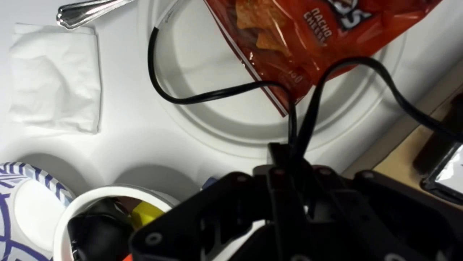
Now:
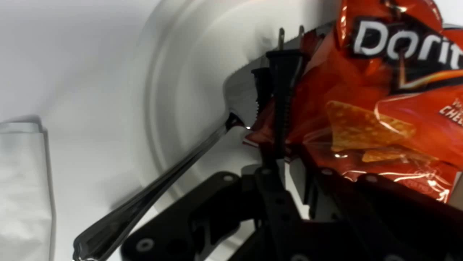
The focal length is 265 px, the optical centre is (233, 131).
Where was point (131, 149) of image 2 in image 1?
[142, 49]
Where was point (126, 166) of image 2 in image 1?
[140, 62]
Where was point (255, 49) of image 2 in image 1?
out of view
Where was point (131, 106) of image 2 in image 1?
[143, 19]
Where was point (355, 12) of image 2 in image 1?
out of view
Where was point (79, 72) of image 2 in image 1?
out of view
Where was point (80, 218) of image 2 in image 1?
[115, 92]
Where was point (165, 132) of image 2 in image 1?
[164, 40]
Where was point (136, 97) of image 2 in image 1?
[147, 13]
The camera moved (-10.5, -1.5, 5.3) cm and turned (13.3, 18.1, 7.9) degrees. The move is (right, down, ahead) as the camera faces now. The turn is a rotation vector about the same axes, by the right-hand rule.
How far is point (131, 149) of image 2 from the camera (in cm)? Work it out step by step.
Match in image 1: (142, 49)
Lens distortion: small
Corrected for the turn = (142, 49) rotated by (-13.3, -18.1, -7.9) degrees = (31, 126)
Disparity in x = 31 - 131 = -100 px
Pixels from centre = 31 - 233 = -202 px
Depth = (focal length * move right - pixels from centre * move ahead) / disparity = (265 * (-10.5) - (-202) * 5.3) / (-100) = (-2782.5 - (-1070.6)) / (-100) = -1711.9 / (-100) = 17.1 cm
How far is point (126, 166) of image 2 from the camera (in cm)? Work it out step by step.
Match in image 1: (140, 62)
Lens distortion: small
Corrected for the turn = (140, 62) rotated by (-13.3, -18.1, -7.9) degrees = (29, 140)
Disparity in x = 29 - 126 = -97 px
Pixels from centre = 29 - 233 = -204 px
Depth = (focal length * move right - pixels from centre * move ahead) / disparity = (265 * (-10.5) - (-204) * 5.3) / (-97) = (-2782.5 - (-1081.2)) / (-97) = -1701.3 / (-97) = 17.5 cm
